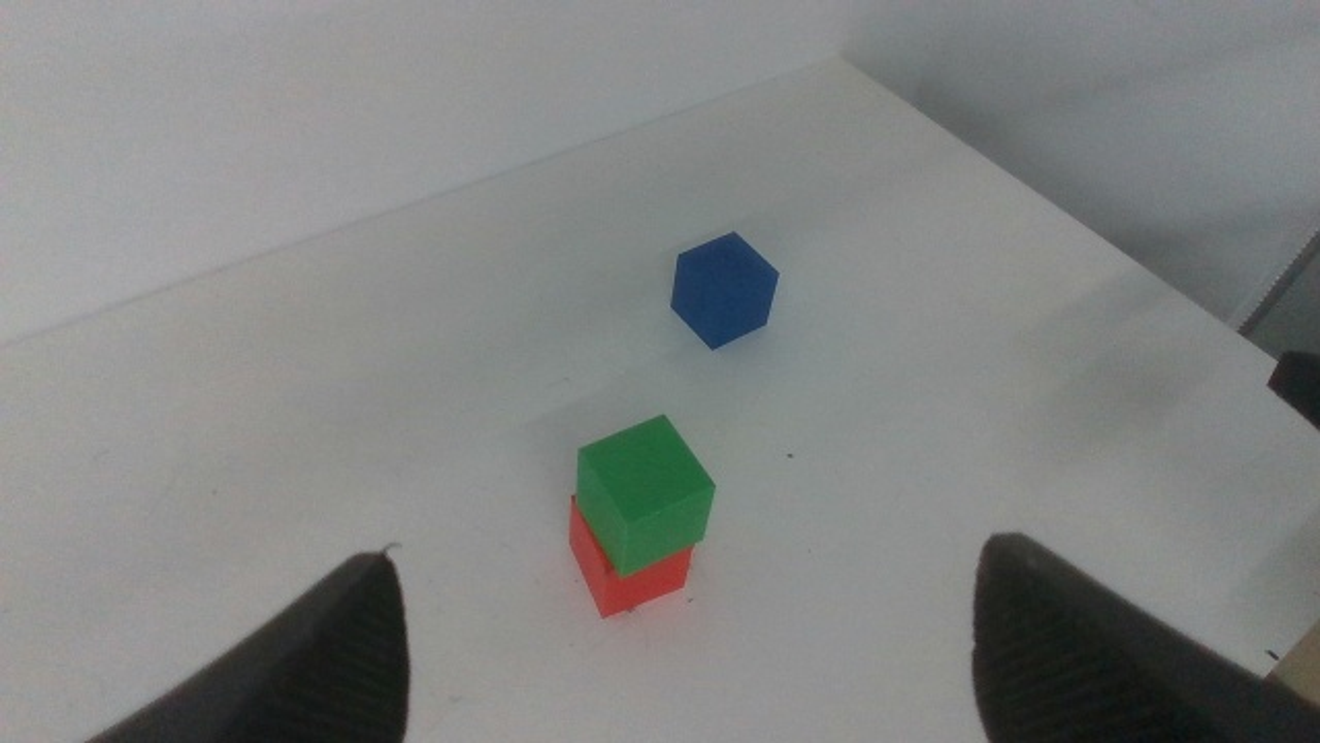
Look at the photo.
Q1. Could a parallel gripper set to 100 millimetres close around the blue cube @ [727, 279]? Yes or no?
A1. Yes.

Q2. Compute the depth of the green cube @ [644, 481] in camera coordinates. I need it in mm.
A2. 445 millimetres.

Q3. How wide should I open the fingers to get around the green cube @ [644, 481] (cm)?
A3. 6.5 centimetres.

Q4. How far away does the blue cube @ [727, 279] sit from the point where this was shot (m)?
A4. 0.610 metres.

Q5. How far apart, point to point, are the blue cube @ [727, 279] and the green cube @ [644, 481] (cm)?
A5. 20.6 centimetres.

